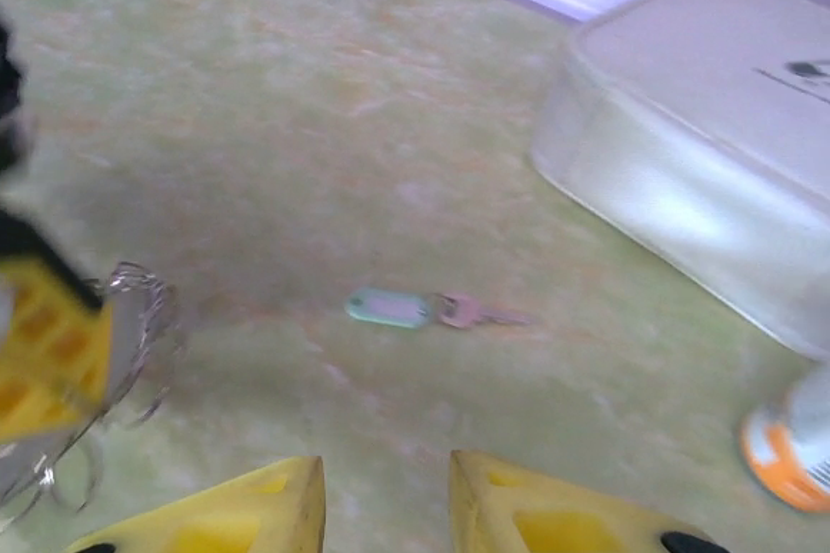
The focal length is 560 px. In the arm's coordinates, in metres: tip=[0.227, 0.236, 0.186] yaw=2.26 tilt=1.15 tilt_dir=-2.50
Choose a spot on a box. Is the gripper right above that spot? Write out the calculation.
Box: at (716, 133)
Spot straight below the gripper: below the image
Error right in the image ≈ 0.199 m
Error up in the image ≈ 0.222 m
Image right, in the arm's axes = (cos(yaw), sin(yaw)) = (cos(2.26), sin(2.26)) = (-0.636, 0.772)
Image up, in the arm's axes = (-sin(yaw), cos(yaw)) = (-0.772, -0.636)
Move = error right × image right + error up × image up = 0.199 × (-0.636, 0.772) + 0.222 × (-0.772, -0.636) = (-0.298, 0.012) m
Goal = tip + move = (0.227, 0.236) + (-0.298, 0.012) = (-0.071, 0.248) m
Length of the move = √((-0.298)² + 0.012²) = 0.298 m
Lined up (within 0.02 m)? 0.298 ≥ 0.02, so no
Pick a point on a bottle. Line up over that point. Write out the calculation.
Bottle: at (787, 455)
Spot straight below the gripper: below the image
Error right in the image ≈ 0.201 m
Error up in the image ≈ 0.064 m
Image right, in the arm's axes = (cos(yaw), sin(yaw)) = (cos(2.26), sin(2.26)) = (-0.636, 0.772)
Image up, in the arm's axes = (-sin(yaw), cos(yaw)) = (-0.772, -0.636)
Move = error right × image right + error up × image up = 0.201 × (-0.636, 0.772) + 0.064 × (-0.772, -0.636) = (-0.177, 0.114) m
Goal = tip + move = (0.227, 0.236) + (-0.177, 0.114) = (0.050, 0.350) m
Length of the move = √((-0.177)² + 0.114²) = 0.211 m
Lined up to begin with (within 0.02 m)? 0.211 ≥ 0.02, so no
